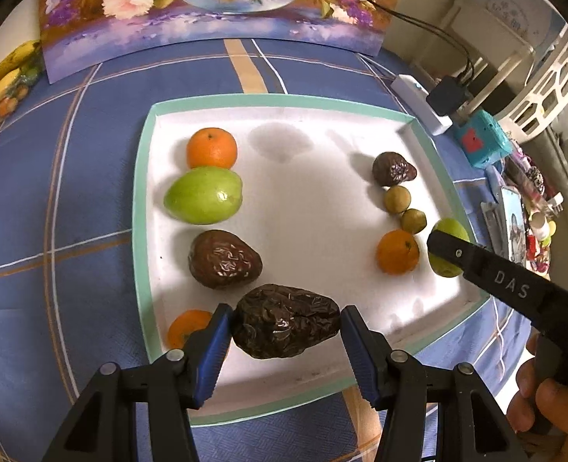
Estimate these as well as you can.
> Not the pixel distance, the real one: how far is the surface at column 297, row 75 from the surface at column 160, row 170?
around 200 millimetres
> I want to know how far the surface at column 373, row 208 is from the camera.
around 201 millimetres
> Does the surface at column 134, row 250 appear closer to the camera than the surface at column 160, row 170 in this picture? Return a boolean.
true
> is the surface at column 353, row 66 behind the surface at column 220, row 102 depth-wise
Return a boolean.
true
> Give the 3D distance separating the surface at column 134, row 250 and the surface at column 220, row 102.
around 138 millimetres
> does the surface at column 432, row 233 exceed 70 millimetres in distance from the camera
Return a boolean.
true
